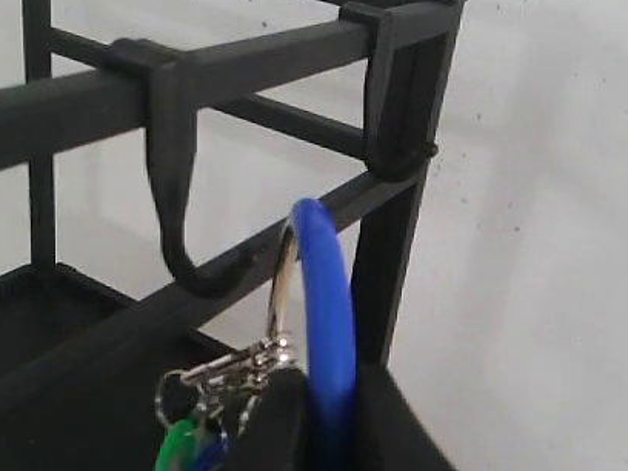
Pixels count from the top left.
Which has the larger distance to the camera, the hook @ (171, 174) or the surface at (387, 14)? the surface at (387, 14)
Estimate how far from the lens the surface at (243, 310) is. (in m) 0.510 metres
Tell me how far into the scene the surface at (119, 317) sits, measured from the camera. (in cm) 18.2 centimetres
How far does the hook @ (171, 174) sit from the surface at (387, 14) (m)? 0.096 metres
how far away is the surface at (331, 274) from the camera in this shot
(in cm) 11.3 centimetres
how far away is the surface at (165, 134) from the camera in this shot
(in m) 0.153 metres
